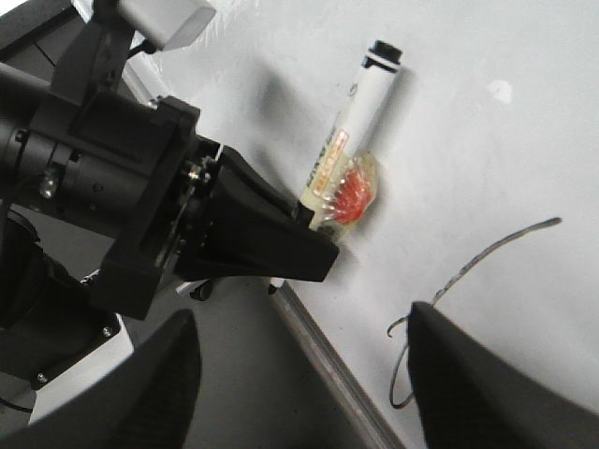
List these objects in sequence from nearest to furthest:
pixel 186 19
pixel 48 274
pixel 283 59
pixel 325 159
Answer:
pixel 186 19 < pixel 325 159 < pixel 283 59 < pixel 48 274

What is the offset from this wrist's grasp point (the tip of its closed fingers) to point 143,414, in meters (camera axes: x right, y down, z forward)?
(-0.027, 0.001, -0.041)

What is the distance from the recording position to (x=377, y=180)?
0.24 meters

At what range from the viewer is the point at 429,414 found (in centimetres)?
9.8

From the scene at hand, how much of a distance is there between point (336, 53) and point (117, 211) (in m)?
0.14

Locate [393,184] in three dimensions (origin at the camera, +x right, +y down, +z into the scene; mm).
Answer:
(45, -15, 228)

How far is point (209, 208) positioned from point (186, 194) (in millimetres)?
13

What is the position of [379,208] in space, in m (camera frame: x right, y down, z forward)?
(0.039, -0.003, 0.236)

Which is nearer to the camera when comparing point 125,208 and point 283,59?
point 125,208

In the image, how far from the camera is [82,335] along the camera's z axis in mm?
430

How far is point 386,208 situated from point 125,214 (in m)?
0.12

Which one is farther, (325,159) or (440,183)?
(325,159)

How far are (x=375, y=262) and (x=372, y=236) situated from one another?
14 mm

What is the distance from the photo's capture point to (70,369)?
43.6 cm

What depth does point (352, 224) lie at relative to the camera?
243mm

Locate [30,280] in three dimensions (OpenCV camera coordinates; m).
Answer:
(-0.219, 0.053, 0.372)

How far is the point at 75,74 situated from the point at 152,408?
0.511 ft

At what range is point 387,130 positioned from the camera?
0.753 feet

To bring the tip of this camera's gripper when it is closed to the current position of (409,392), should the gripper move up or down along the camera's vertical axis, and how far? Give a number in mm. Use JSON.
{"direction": "down", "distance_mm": 55}

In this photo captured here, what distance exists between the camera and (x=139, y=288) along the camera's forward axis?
164mm

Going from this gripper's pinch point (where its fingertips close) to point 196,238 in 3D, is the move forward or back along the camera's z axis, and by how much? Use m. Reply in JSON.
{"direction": "forward", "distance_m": 0.095}

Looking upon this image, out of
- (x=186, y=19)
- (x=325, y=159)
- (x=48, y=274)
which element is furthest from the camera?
(x=48, y=274)

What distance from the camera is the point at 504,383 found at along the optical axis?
7.6 cm

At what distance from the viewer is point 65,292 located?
15.98 inches

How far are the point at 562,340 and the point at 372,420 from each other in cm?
11.2

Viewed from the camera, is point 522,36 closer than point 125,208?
Yes

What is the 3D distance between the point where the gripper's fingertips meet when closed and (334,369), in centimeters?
15.8
